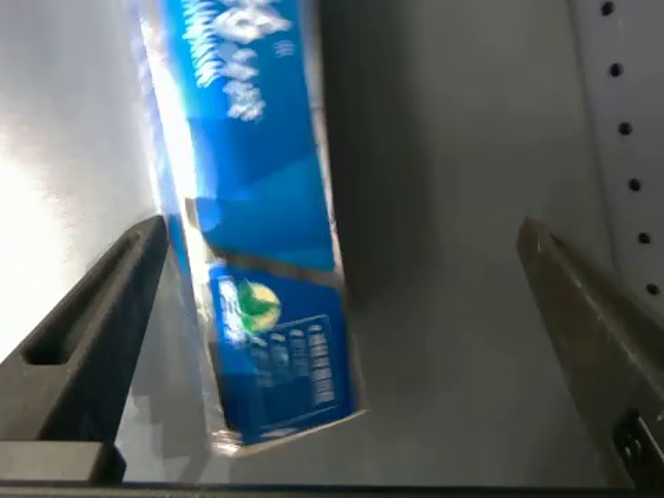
pixel x=60, y=260 vs pixel x=471, y=116, which is further away pixel x=471, y=116
Along the viewing direction, how far away is pixel x=40, y=241, in inches? Roughly is fine. 5
How far away from the viewer does pixel x=309, y=347 sit, in inches? Roughly is fine. 4
how far away is pixel x=309, y=347 from pixel x=40, y=241
In inches, please. Roughly is fine. 3
Which of these is closer to the viewer: pixel x=634, y=119 or pixel x=86, y=172? pixel x=86, y=172
